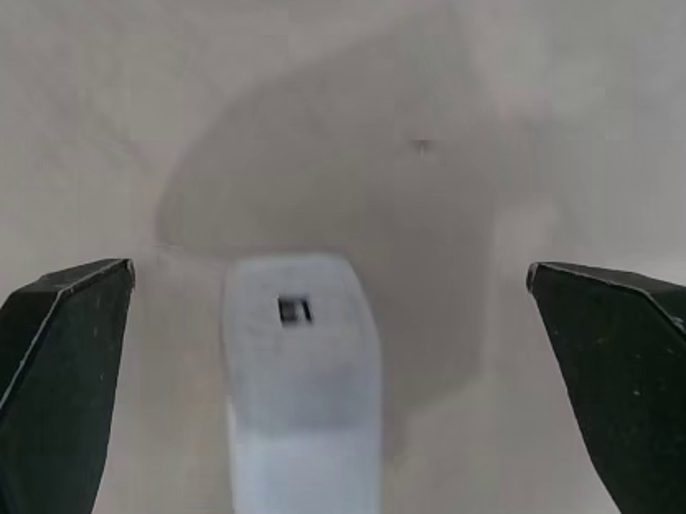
Input: Estimate the distance that separates the spot at (612,422) and the charger @ (304,401). A rough figure will do.
Output: 4cm.
Input: What's the z-distance of the spot at (178,297) from the camera? A rough figure will do.
Output: 12cm.
Input: Okay, the spot at (413,233) versus the charger @ (304,401): which one's closer to the camera?
Output: The charger @ (304,401).
Input: i need the depth for the spot at (515,55)
A rough figure will do.
Output: 12cm.
Input: How far apart are the spot at (134,300) and the spot at (0,152) in real space, point to point? A rough figure will do.
Output: 3cm.
Input: i need the depth for the spot at (0,152)
A rough figure will do.
Output: 10cm.
